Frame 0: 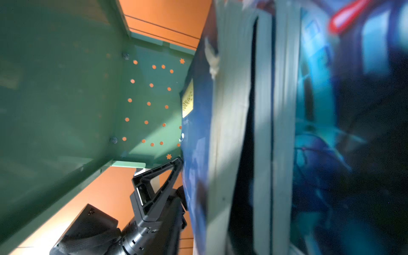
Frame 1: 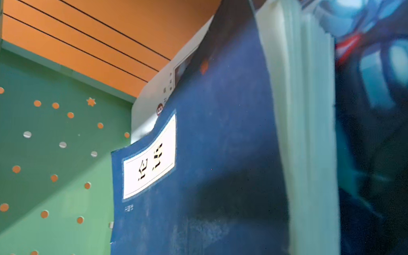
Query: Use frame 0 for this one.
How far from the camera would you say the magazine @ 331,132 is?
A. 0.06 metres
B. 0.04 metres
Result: A
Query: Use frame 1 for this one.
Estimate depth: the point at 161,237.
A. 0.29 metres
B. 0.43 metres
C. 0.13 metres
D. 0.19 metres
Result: C
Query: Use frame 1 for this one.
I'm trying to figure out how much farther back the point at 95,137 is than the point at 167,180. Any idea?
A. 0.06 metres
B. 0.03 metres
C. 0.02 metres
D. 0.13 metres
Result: D
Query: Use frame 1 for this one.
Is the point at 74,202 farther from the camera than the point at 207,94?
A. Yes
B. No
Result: A
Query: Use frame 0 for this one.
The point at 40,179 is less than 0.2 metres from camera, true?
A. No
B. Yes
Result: B
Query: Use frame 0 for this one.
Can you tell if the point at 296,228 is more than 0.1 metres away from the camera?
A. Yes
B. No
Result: B
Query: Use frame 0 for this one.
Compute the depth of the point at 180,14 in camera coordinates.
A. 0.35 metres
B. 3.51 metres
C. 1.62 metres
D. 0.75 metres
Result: A
